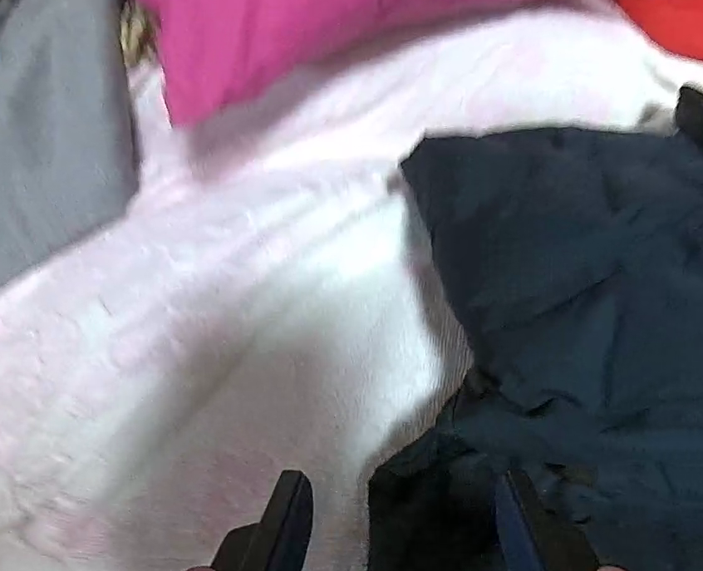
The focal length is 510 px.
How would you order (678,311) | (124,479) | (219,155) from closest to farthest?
(678,311), (124,479), (219,155)

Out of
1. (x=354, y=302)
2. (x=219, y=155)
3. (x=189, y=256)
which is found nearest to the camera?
(x=354, y=302)

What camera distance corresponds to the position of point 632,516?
0.146m

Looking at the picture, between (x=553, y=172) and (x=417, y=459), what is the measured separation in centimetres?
14.7

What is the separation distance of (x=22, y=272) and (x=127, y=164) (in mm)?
114

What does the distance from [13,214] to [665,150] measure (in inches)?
17.95

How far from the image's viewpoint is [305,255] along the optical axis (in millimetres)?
266

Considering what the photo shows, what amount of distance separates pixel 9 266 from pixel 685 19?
717 mm

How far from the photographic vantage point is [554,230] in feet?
0.619

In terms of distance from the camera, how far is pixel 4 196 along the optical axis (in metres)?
0.319

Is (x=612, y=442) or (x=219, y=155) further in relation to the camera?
(x=219, y=155)

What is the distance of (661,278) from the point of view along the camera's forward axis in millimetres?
162

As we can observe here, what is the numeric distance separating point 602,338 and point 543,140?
0.164m

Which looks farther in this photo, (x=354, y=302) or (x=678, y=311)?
(x=354, y=302)

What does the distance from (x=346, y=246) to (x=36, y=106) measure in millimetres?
292

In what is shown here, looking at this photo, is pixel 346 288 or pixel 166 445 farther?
pixel 346 288

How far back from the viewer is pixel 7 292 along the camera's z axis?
309mm

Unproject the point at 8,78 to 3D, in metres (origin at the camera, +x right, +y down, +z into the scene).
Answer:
(-0.292, -0.184, 0.334)

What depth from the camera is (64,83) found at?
34.4cm

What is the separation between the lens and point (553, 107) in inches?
13.26

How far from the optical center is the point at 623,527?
14.4 centimetres

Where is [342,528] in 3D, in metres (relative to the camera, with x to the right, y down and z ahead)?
(-0.004, 0.087, 0.169)

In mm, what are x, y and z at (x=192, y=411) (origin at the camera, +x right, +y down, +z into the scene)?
(-72, 54, 215)
